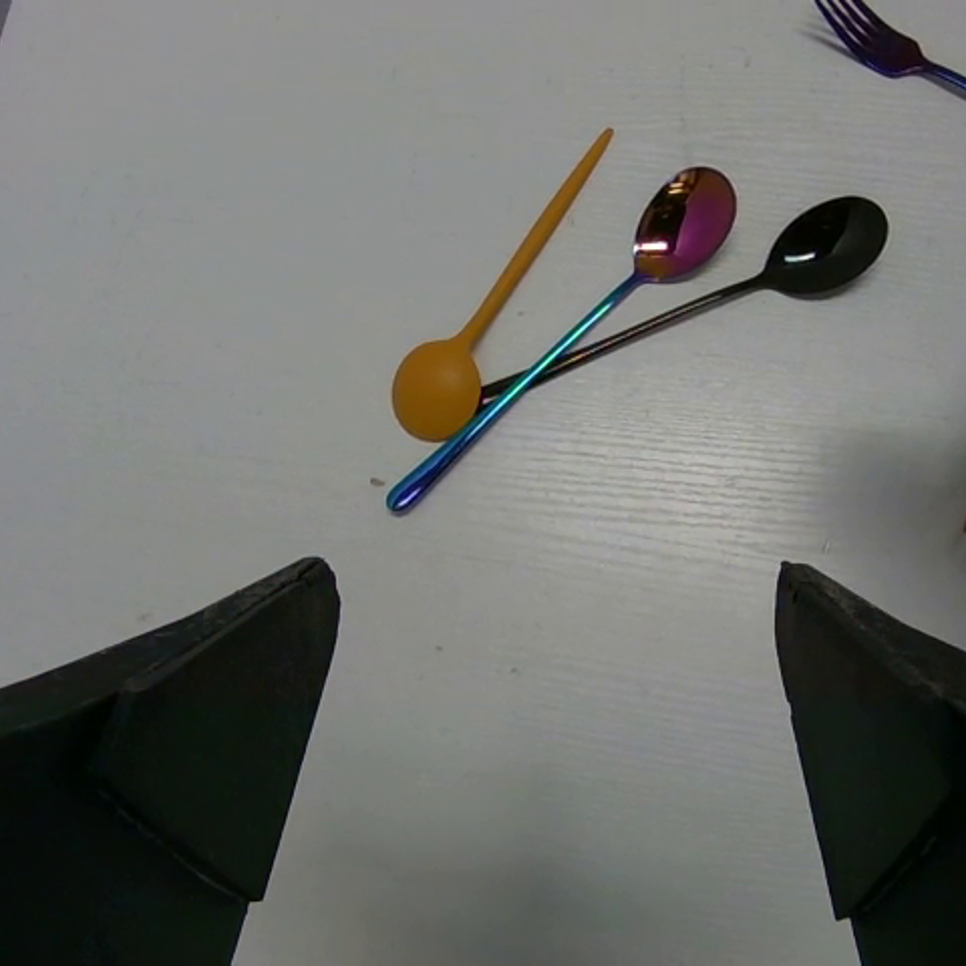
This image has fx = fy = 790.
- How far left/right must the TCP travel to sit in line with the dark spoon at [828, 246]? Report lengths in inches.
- right 4.4 inches
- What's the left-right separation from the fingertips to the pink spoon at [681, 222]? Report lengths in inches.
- right 1.9 inches
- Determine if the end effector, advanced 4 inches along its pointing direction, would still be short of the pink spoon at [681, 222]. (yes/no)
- yes
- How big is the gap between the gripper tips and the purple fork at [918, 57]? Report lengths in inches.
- 14.3 inches
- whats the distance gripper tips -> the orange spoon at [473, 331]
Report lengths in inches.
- 9.2 inches
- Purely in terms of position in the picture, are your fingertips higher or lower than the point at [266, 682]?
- higher
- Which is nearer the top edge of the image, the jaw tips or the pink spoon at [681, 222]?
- the pink spoon at [681, 222]
